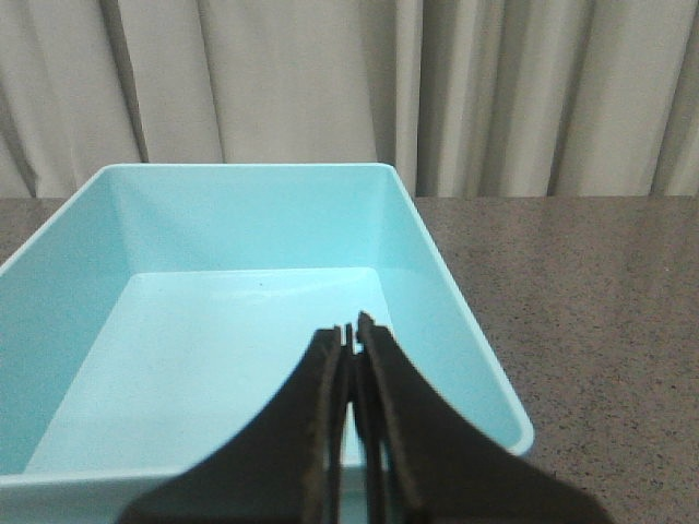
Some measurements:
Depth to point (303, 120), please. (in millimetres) About 623 millimetres from the camera.
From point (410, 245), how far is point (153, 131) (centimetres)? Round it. About 37 centimetres apart.
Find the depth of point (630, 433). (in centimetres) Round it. It's roughly 33 centimetres from the lens.
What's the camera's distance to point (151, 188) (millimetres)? Roughly 447 millimetres.
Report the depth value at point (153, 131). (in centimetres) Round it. It's about 60 centimetres away.
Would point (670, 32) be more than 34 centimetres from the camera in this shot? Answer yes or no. yes
